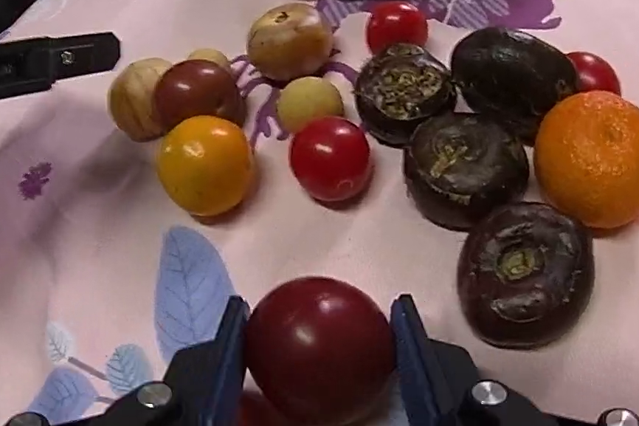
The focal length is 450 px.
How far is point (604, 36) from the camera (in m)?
0.187
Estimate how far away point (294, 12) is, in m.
0.204
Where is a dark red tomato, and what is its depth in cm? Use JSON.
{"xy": [319, 352], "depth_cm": 9.5}
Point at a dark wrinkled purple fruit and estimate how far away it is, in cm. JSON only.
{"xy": [524, 269], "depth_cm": 11.6}
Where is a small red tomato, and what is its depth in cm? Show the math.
Pixel: (331, 149)
Opposite edges: (325, 118), (334, 202)
Apparent size = √((334 − 325)² + (202 − 118)²) = 84 px
Actual size ≈ 3.0 cm
Distance from the camera = focal length × actual size / apparent size = 450 × 3.0 / 84 = 16.1 cm
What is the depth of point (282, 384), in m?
0.096
